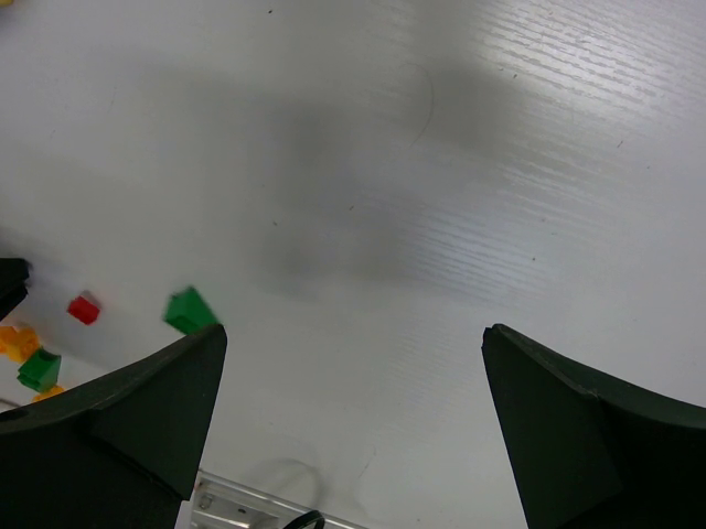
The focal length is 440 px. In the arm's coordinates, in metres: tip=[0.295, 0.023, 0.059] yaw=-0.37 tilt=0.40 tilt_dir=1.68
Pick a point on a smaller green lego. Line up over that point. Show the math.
Smaller green lego: pixel (38, 375)
Where the gripper would land: (384, 238)
Gap right in the picture ≈ -0.234 m
Gap up in the picture ≈ -0.113 m
Picture right, in the arm's axes = (cos(yaw), sin(yaw)) = (cos(-0.37), sin(-0.37)) = (0.932, -0.362)
Picture up, in the arm's axes = (-sin(yaw), cos(yaw)) = (0.362, 0.932)
Move = gap right × picture right + gap up × picture up = -0.234 × (0.932, -0.362) + (-0.113) × (0.362, 0.932) = (-0.259, -0.021) m
Goal = tip + move = (0.295, 0.023) + (-0.259, -0.021) = (0.036, 0.002) m
Length of the move = √((-0.259)² + (-0.021)²) = 0.260 m
Lined up before the move (within 0.02 m)? 0.260 ≥ 0.02, so no
